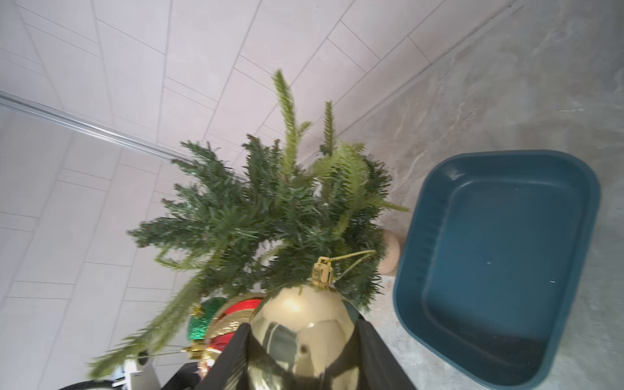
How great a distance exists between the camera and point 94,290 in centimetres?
63.4

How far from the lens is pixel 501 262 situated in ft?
0.947

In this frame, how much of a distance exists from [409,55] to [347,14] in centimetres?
15.3

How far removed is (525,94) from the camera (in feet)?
1.012

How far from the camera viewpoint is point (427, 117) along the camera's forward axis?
16.88 inches

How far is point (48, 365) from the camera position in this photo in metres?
0.560

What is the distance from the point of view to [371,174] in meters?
0.252

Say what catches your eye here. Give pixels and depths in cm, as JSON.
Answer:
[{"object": "shiny gold ball", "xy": [302, 334], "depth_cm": 7.5}]

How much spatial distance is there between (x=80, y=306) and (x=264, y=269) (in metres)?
0.715

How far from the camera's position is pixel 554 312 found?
242 millimetres

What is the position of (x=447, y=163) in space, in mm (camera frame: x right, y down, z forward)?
(210, -56, 317)

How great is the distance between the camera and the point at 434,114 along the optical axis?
41.9 centimetres

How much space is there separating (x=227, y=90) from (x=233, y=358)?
0.592 metres

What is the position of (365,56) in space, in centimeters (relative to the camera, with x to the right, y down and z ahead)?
(13.1, -29.0, 45.6)

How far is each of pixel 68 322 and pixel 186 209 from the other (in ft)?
2.242

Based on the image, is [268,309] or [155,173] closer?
[268,309]

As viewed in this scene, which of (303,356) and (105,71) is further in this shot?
(105,71)
